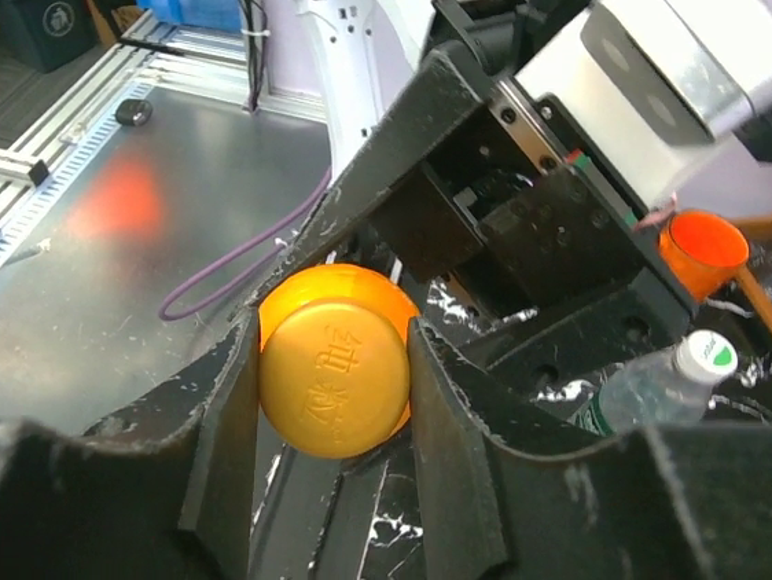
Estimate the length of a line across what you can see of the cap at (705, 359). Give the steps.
Physical span ≈ 3.5 cm
Opposite edges: (696, 380), (718, 334)
Span in the image = √((718 − 696)² + (380 − 334)²) = 51 px
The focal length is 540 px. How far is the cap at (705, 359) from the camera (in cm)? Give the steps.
Distance = focal length × physical span / span in the image = 540 × 3.5 / 51 = 37.1 cm
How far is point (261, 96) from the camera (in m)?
0.854
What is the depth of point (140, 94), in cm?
85.9
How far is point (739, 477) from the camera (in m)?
0.031
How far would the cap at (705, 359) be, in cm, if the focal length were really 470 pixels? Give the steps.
Distance = focal length × physical span / span in the image = 470 × 3.5 / 51 = 32.3 cm
